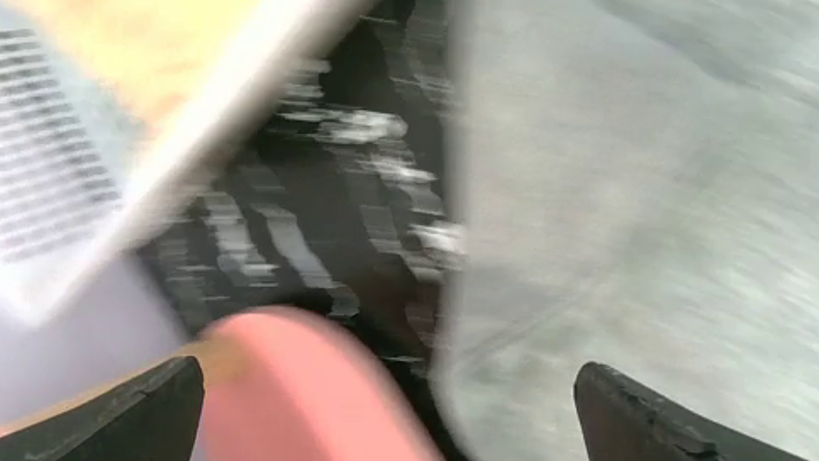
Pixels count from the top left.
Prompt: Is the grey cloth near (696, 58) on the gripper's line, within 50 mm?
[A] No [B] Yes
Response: A

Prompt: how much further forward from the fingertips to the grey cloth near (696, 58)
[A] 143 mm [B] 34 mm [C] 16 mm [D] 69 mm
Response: A

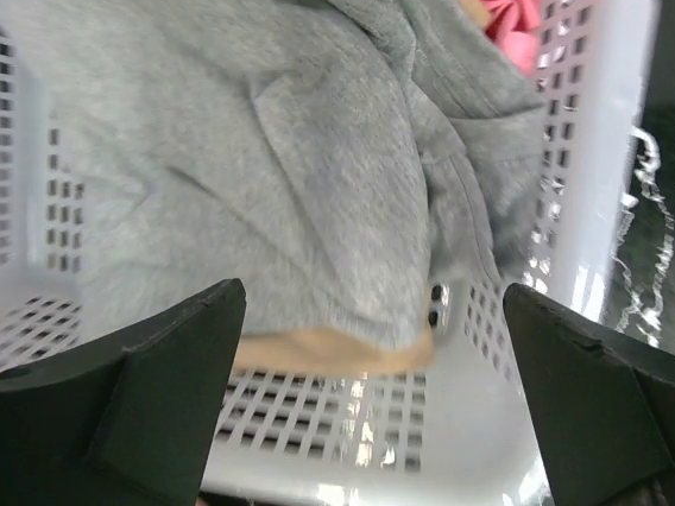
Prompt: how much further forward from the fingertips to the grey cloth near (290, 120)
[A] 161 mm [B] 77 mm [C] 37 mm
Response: B

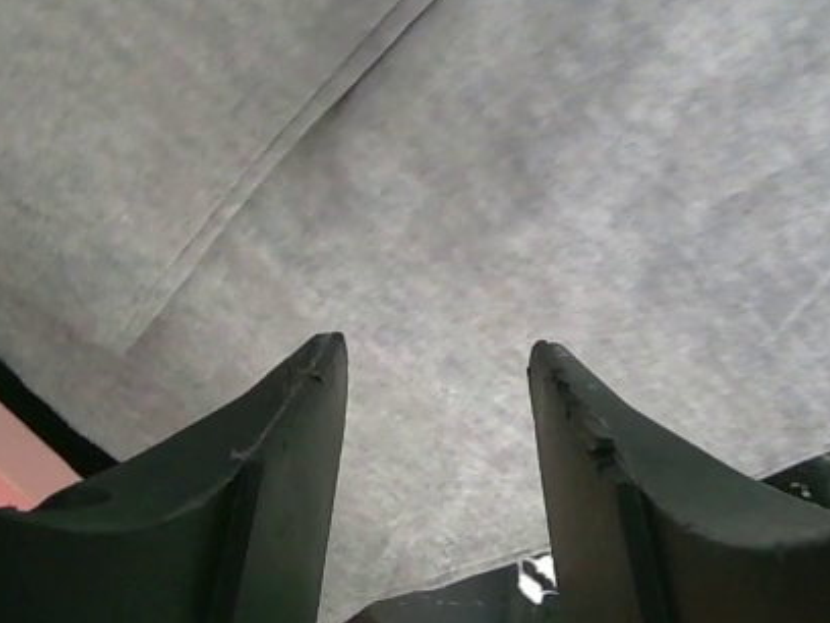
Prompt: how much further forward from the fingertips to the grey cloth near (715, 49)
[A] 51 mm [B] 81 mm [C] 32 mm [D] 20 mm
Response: A

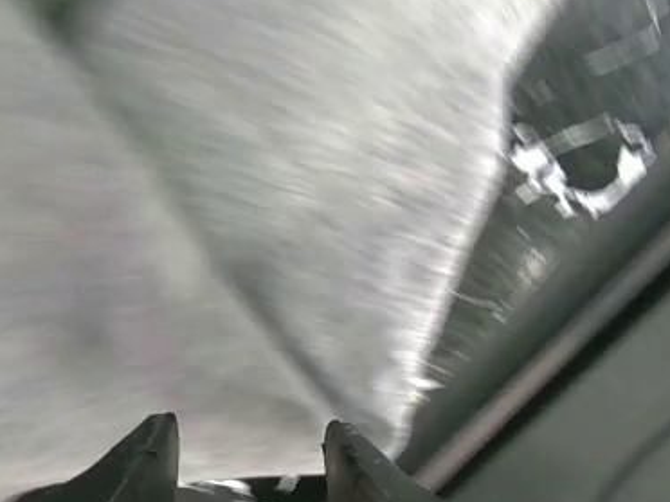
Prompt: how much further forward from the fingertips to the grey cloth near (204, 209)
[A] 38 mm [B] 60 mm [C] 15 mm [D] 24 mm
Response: B

